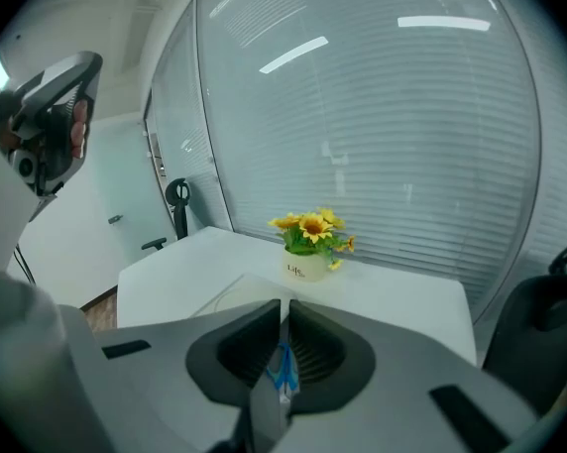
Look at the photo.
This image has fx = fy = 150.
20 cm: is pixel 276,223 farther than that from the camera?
Yes

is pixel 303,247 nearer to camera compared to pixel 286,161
Yes

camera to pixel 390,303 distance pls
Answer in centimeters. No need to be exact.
25

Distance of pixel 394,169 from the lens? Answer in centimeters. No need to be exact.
28

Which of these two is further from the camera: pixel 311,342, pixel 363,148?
pixel 363,148

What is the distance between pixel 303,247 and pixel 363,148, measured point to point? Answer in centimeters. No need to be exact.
26

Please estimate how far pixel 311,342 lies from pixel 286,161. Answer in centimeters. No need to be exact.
45

